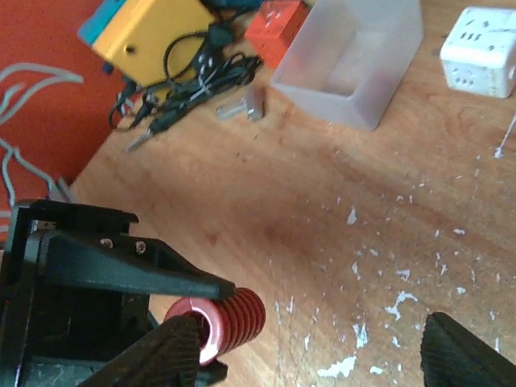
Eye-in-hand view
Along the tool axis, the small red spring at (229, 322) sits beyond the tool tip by 4.9 cm.
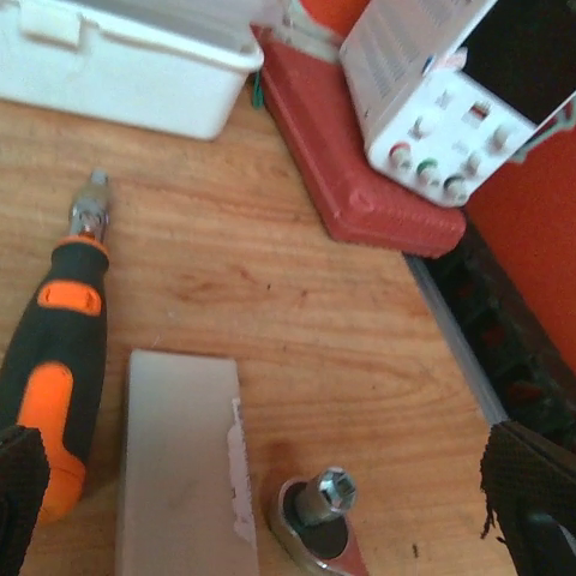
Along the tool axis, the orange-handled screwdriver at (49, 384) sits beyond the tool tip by 5.2 cm.
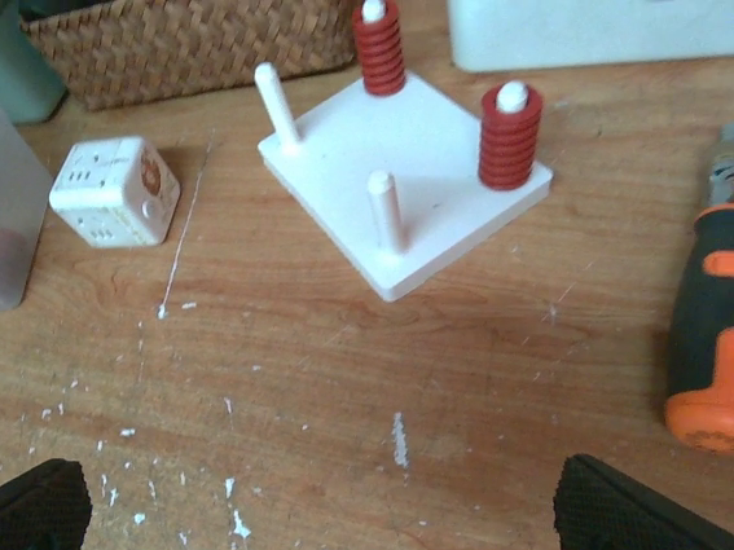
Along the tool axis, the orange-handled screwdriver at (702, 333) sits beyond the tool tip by 11.3 cm.
